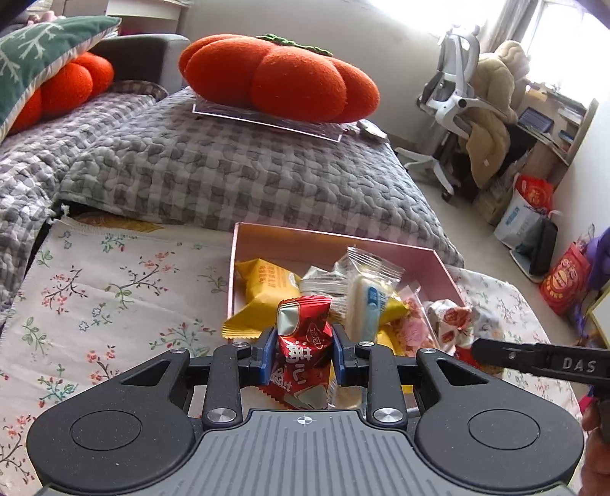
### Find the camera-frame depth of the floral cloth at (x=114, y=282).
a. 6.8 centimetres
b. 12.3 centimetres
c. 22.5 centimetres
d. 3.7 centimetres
c

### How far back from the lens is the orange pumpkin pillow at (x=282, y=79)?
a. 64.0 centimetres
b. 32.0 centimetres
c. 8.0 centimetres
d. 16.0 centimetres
b

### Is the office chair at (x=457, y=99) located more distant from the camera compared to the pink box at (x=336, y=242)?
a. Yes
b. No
a

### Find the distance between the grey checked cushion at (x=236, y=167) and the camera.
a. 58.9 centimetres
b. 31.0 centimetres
b

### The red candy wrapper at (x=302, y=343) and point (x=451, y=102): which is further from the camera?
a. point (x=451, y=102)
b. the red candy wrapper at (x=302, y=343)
a

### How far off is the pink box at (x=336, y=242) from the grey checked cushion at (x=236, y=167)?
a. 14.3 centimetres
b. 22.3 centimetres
a

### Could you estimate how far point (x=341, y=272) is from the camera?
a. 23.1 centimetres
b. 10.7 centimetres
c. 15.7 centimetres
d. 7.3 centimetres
a

